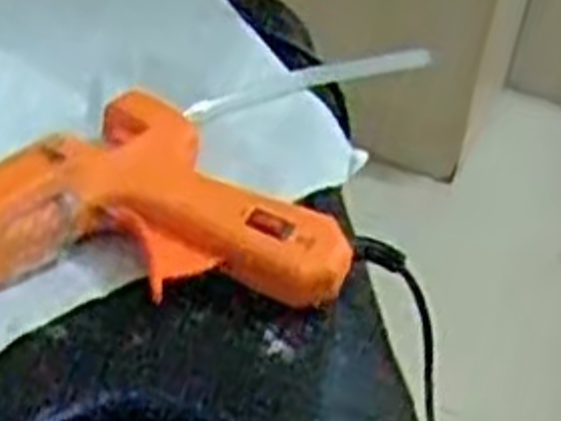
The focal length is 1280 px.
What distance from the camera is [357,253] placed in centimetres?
45.1

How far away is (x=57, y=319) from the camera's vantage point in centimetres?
42.0

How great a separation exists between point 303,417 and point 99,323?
7.3 centimetres

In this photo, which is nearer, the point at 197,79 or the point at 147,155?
the point at 147,155

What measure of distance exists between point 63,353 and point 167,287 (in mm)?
45

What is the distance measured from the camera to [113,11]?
523 millimetres

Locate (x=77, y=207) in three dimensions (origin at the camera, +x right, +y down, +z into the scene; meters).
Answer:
(-0.069, -0.001, 0.433)

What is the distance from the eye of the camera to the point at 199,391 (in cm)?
39.6

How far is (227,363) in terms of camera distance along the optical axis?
0.408 m

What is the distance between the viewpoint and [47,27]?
524mm

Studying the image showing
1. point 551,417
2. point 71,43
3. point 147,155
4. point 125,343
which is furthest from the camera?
point 551,417

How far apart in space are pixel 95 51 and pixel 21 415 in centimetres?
19.3

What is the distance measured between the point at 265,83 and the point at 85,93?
74mm

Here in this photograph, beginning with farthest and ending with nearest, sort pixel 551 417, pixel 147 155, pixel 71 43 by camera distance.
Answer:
pixel 551 417, pixel 71 43, pixel 147 155

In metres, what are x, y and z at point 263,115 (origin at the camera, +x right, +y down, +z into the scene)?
(-0.007, -0.038, 0.516)

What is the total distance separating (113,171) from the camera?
0.446 meters

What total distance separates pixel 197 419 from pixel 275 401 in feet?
0.095

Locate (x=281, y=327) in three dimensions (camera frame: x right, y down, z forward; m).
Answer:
(0.000, 0.039, 0.427)

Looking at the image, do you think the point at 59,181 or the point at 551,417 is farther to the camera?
the point at 551,417

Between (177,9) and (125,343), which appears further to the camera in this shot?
(177,9)

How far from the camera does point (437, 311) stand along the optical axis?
175.9cm

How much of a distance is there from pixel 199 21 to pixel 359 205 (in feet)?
3.328

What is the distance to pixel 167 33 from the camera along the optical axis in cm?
52.7
